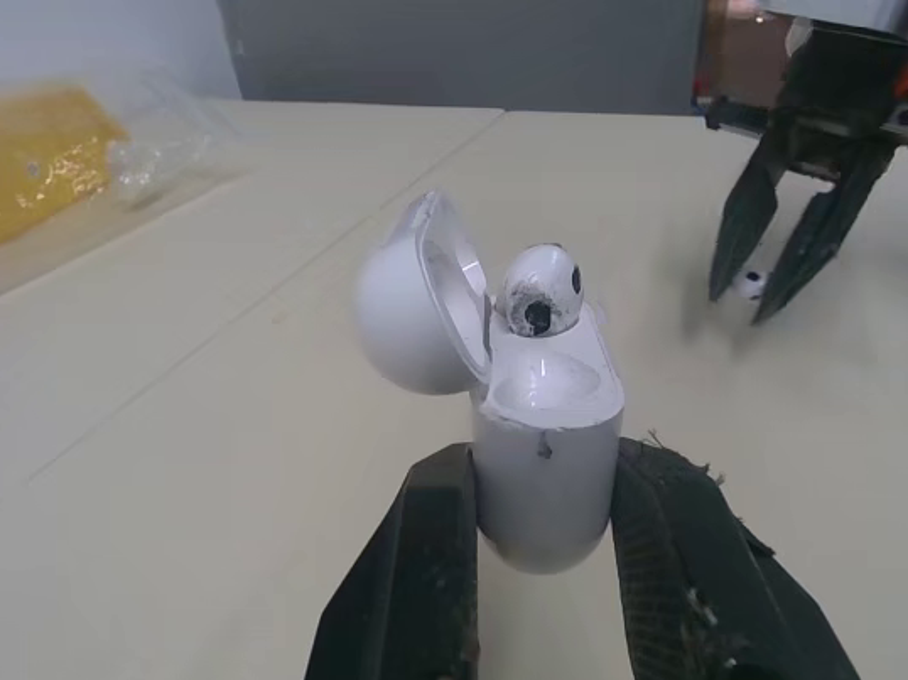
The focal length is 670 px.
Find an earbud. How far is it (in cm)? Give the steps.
Pixel: (540, 304)
Opposite edges: (503, 291), (583, 291)
Apparent span = 583 - 503 = 80 px
Real span ≈ 1.1 cm
Distance = focal length × real span / apparent span = 670 × 1.1 / 80 = 9.2 cm
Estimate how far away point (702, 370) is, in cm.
27.1
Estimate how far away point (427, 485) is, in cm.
8.0
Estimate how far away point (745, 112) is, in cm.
27.6
